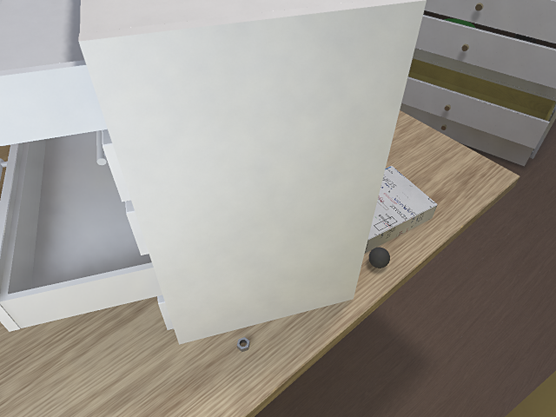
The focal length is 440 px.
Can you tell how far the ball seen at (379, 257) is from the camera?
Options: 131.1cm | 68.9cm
68.9cm
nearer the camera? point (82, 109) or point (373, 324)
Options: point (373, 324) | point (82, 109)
point (82, 109)
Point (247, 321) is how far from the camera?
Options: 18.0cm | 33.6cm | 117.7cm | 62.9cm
62.9cm
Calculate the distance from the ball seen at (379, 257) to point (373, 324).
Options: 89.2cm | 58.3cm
89.2cm
